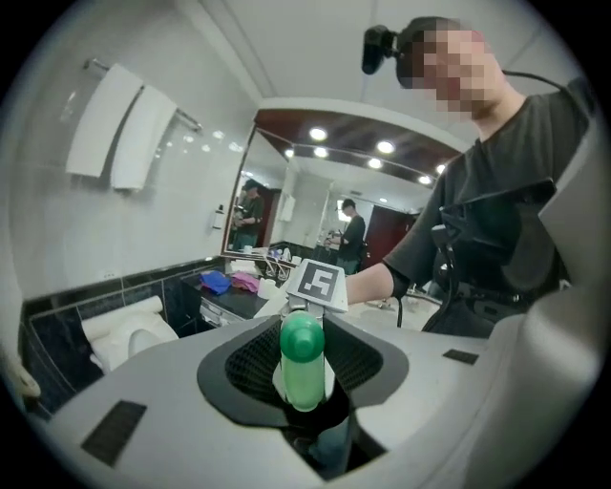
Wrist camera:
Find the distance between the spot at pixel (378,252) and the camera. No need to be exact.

226 centimetres

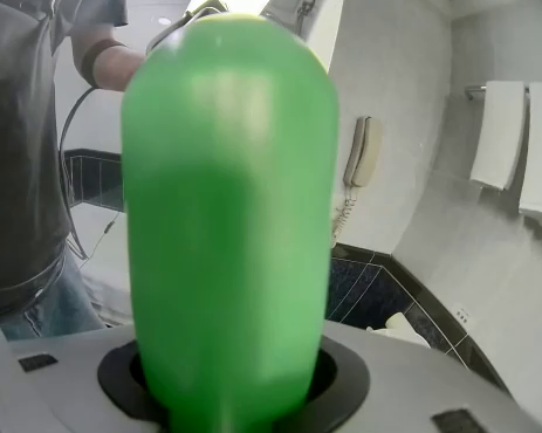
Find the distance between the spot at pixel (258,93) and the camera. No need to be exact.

4 centimetres

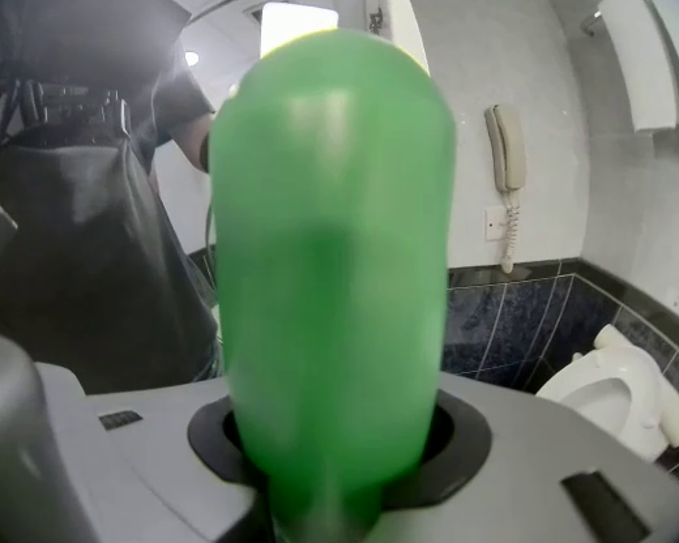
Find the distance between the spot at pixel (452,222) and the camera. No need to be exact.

47 centimetres

